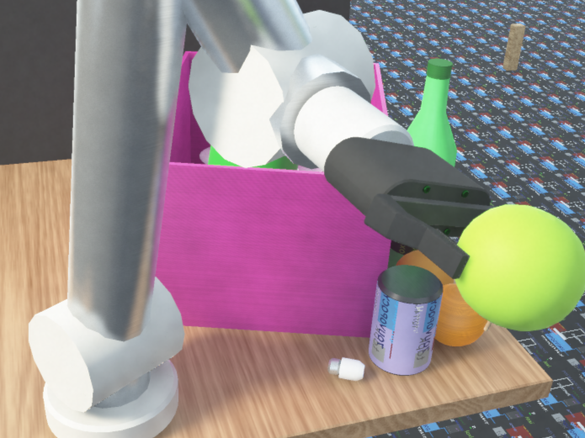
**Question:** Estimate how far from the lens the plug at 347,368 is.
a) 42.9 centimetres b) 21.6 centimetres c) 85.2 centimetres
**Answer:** c

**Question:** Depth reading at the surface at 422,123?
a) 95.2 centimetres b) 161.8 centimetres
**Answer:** a

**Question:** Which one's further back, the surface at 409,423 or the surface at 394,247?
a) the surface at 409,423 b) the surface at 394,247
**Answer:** b

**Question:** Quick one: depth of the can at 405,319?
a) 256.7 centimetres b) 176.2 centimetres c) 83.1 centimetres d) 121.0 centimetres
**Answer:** c

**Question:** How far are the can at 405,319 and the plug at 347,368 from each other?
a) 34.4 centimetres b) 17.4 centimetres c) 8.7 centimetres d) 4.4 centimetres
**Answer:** c

